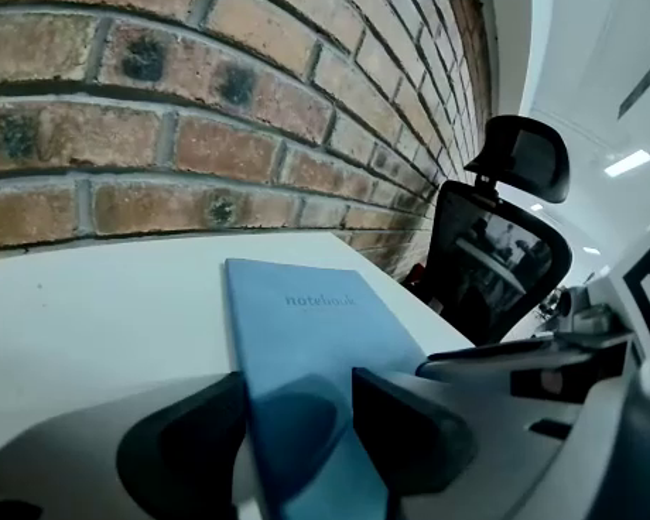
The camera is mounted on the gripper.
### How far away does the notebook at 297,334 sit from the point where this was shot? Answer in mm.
Approximately 124 mm

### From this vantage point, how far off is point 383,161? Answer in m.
Approximately 0.385 m

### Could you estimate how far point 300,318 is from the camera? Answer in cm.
Approximately 13.2 cm

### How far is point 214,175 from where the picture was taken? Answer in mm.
Approximately 179 mm

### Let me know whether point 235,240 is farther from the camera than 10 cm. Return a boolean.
True

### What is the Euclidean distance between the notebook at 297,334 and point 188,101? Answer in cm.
Approximately 19.3 cm

